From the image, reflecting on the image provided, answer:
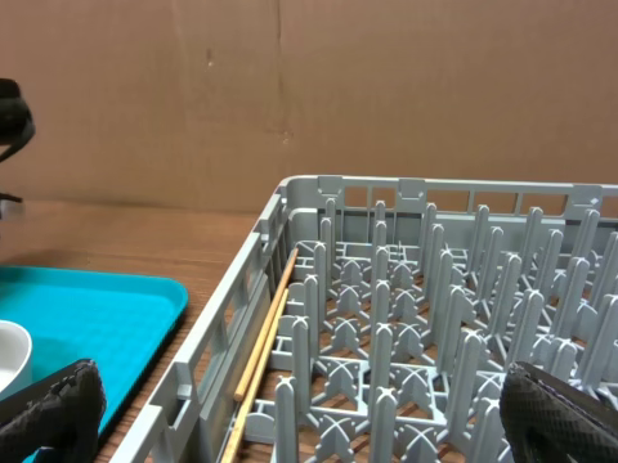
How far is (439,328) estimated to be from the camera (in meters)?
0.374

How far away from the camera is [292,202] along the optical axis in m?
0.500

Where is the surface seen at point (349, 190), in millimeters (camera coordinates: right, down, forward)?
(50, -50, 516)

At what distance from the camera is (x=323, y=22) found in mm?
526

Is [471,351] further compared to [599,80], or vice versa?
[599,80]

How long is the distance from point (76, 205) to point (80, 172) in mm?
58

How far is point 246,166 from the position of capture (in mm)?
631

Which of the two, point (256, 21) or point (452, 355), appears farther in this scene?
point (256, 21)

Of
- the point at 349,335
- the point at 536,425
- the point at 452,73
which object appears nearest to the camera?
the point at 536,425

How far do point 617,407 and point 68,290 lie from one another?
52.6 centimetres

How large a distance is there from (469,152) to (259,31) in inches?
12.61

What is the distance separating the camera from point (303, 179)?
1.626 ft

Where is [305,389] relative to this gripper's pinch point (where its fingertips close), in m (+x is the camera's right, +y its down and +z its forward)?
(0.000, 0.076, 0.199)

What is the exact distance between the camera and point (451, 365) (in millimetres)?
326

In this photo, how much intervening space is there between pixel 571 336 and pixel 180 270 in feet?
1.360

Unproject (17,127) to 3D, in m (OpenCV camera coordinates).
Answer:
(-0.297, -0.106, 0.415)

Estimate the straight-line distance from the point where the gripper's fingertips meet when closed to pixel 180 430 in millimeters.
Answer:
145

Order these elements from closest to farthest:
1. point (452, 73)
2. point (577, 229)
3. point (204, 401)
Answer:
point (204, 401) < point (577, 229) < point (452, 73)

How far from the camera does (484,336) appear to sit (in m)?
0.381

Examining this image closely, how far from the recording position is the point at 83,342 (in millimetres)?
385

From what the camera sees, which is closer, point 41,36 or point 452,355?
point 452,355

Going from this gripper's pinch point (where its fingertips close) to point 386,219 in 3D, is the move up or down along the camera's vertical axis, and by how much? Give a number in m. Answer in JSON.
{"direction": "up", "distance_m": 0.049}

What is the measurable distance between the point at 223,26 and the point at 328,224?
0.310 m

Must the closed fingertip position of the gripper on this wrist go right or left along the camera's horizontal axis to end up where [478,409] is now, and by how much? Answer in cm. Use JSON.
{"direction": "right", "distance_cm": 11.2}

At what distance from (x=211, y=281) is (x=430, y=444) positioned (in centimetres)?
30.8

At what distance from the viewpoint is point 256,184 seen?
2.100ft

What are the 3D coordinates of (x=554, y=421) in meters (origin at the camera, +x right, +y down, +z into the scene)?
(0.045, 0.035, 0.077)
